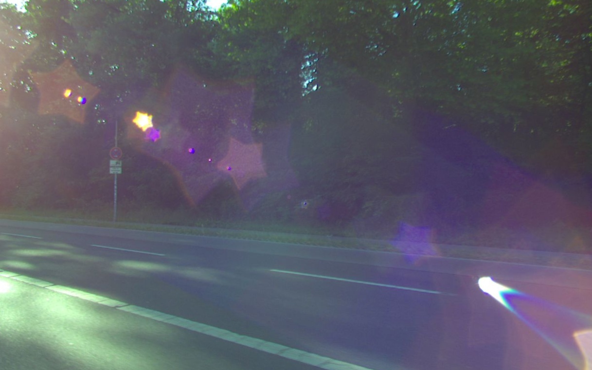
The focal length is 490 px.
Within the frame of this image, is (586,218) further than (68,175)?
No

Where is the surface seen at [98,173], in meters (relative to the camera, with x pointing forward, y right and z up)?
(29.63, -12.32, 0.70)

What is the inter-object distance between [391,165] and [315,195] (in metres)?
3.12

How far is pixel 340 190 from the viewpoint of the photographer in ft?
60.9

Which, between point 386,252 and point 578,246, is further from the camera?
point 578,246

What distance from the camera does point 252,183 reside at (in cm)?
2064

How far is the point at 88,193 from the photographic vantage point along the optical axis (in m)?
31.8

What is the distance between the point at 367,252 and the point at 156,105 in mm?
14890

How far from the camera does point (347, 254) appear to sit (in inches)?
408

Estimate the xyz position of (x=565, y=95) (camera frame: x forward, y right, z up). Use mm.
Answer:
(23894, 12741, 4145)

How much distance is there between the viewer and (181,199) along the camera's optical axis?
2549 cm

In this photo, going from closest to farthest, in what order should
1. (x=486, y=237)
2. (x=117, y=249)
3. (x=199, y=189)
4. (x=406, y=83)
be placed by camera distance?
(x=117, y=249) → (x=486, y=237) → (x=406, y=83) → (x=199, y=189)

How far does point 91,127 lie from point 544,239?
2808 cm

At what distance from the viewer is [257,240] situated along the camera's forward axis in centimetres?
1319

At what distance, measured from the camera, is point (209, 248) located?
456 inches

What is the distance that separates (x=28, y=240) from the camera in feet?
45.4

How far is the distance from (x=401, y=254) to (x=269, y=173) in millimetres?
9572

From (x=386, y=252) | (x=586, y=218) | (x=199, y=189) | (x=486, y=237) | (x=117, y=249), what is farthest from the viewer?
(x=199, y=189)

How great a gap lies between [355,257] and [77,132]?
31084mm

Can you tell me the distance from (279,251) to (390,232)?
594cm

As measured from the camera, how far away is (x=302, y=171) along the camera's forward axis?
70.0 feet

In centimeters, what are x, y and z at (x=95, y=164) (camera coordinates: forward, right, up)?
(3231, -1371, 135)

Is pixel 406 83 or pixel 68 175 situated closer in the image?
pixel 406 83
